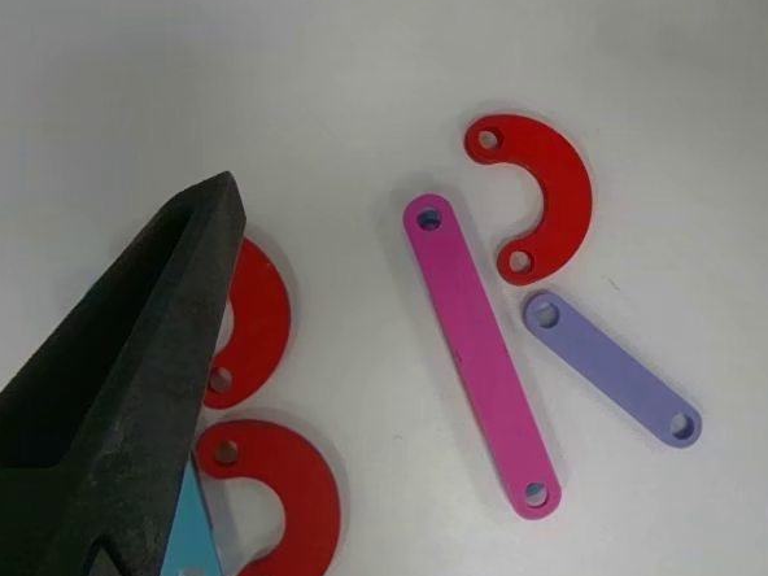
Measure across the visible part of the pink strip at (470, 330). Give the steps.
Real size ~ 13.1 cm
Endpoints: (420, 198), (542, 516)
Apparent size = sqrt((542 - 420)**2 + (516 - 198)**2) = 341 px
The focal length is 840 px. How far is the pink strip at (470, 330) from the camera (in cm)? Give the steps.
Depth = focal length * real size / apparent size = 840 * 13.1 / 341 = 32.3 cm
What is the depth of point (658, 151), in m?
0.352
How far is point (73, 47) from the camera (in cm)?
31.7
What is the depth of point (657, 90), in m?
0.355
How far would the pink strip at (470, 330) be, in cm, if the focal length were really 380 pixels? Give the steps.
Depth = focal length * real size / apparent size = 380 * 13.1 / 341 = 14.6 cm
